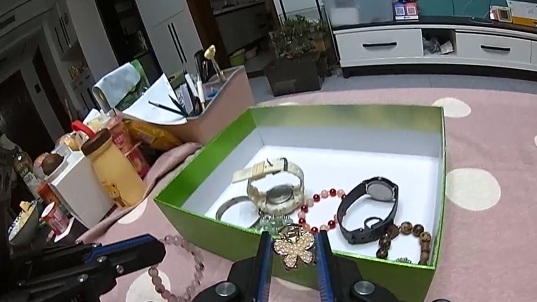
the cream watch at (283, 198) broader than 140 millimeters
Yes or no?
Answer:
No.
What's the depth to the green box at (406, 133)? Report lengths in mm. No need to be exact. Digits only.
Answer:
295
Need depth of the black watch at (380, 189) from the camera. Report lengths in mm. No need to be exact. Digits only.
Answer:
256
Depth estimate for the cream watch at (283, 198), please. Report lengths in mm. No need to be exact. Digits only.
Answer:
288
